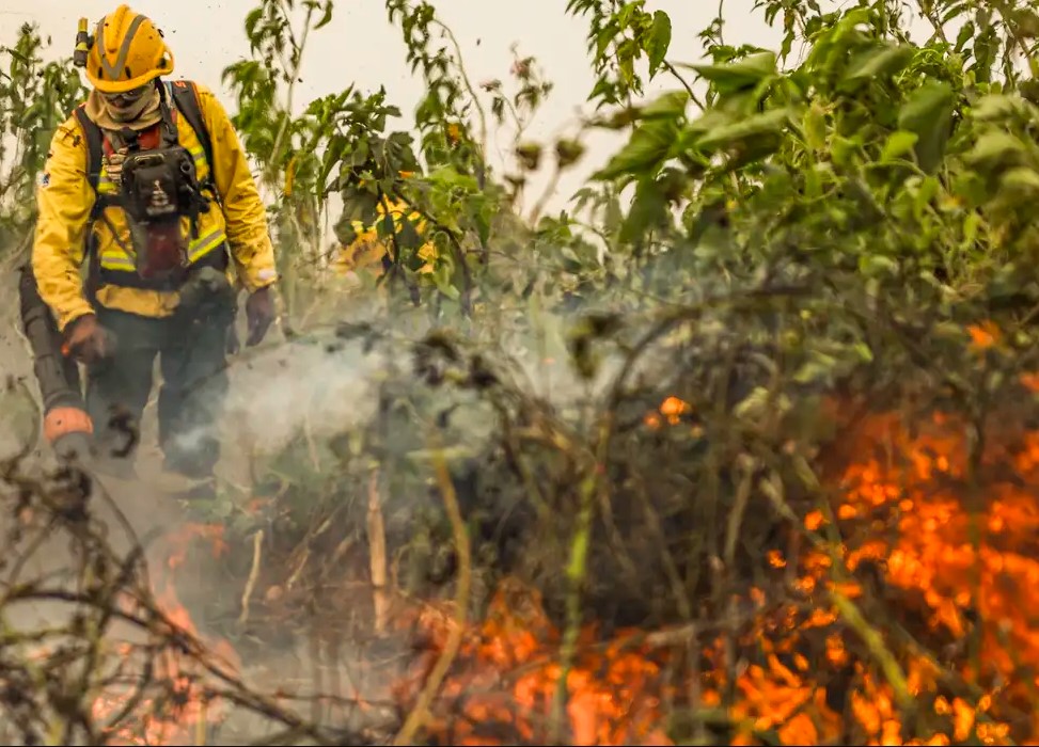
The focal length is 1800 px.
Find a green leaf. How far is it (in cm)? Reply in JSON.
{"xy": [738, 72], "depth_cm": 367.3}
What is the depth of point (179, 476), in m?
4.278
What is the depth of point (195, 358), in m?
4.933
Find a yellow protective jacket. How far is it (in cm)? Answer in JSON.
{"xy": [111, 256], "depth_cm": 492.8}
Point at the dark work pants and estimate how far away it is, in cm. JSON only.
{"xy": [176, 391], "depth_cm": 471.4}
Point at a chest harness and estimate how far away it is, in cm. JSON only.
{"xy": [151, 190], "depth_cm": 486.0}
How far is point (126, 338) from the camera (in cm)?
498.9
